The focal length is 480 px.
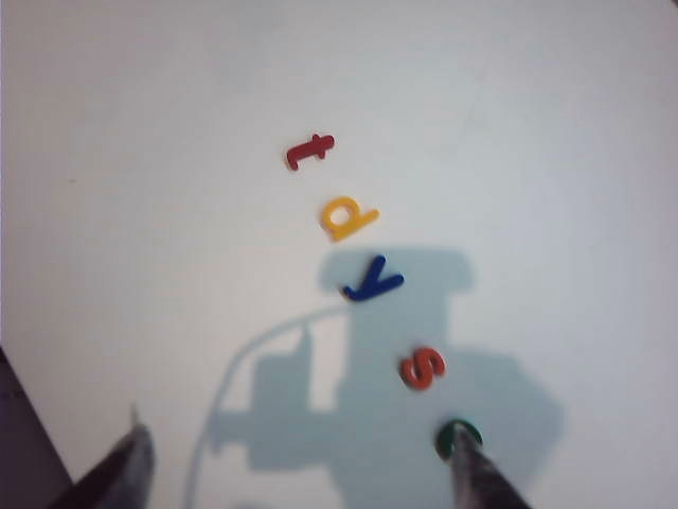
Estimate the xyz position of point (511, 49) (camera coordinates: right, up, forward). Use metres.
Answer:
(0.107, 0.131, 0.311)

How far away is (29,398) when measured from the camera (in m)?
0.276

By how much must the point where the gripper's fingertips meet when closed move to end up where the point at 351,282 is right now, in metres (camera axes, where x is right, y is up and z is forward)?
(0.013, 0.019, 0.192)

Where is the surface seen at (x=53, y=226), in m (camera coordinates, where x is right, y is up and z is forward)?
(-0.175, 0.016, 0.291)

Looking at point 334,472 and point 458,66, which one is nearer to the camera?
point 334,472

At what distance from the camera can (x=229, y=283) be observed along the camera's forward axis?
287mm

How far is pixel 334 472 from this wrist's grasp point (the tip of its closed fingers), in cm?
19.6

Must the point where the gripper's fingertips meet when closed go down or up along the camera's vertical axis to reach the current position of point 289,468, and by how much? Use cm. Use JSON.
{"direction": "down", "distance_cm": 8.3}

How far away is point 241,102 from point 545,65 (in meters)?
0.195

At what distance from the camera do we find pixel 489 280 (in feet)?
0.947

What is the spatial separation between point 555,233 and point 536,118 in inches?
2.92

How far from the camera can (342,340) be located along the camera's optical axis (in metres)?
0.282

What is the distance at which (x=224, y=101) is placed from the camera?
305mm

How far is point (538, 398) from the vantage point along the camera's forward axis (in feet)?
0.914

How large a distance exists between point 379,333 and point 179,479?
0.453 ft

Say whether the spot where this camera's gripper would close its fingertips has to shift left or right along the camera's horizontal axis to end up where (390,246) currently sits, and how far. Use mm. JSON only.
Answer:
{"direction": "right", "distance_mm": 36}

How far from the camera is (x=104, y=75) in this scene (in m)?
0.307

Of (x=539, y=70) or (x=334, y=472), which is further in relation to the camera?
(x=539, y=70)

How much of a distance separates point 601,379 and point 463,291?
93 mm

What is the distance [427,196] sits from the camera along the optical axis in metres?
0.296

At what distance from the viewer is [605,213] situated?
295 millimetres

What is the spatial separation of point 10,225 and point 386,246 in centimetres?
22.7

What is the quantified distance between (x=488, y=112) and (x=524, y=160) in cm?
3.8

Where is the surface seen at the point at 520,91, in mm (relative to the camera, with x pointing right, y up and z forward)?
(111, 102, 307)

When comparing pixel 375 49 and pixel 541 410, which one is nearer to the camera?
pixel 541 410
